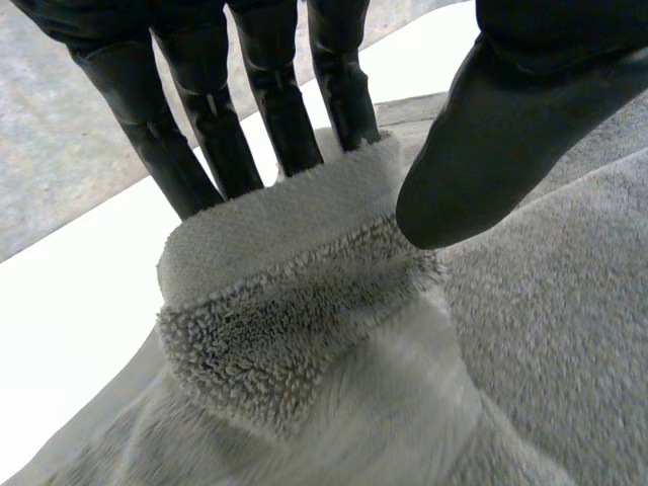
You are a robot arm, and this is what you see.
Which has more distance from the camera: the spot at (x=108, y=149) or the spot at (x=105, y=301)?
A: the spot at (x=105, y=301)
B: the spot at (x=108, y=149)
B
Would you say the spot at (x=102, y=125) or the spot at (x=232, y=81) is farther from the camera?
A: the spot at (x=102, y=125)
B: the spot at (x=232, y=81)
B
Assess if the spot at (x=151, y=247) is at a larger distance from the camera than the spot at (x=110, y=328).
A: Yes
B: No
A
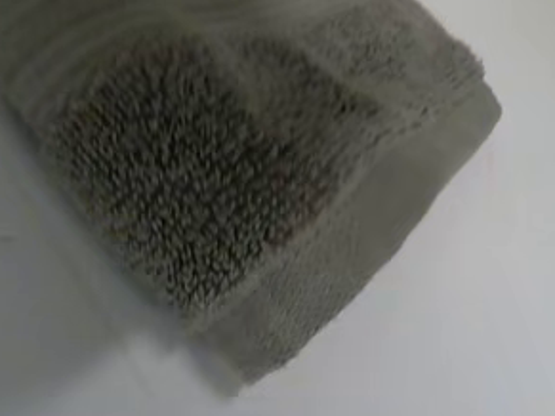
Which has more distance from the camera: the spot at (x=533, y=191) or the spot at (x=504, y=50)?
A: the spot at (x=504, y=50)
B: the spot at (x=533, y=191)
A
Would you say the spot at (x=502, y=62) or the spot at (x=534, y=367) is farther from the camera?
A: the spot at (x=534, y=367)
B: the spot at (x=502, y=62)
B
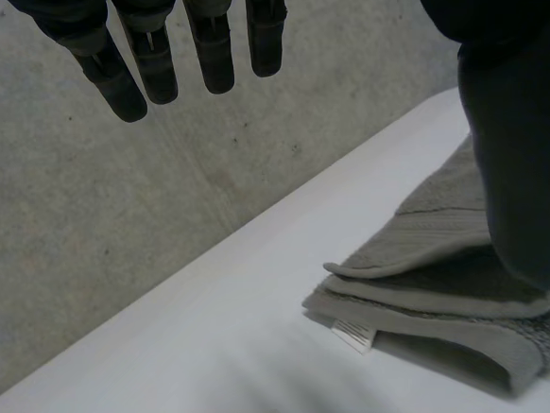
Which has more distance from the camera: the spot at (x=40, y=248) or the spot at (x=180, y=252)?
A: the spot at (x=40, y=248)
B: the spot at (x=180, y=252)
B
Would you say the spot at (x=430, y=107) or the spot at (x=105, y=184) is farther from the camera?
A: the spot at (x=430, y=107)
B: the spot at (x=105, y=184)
A
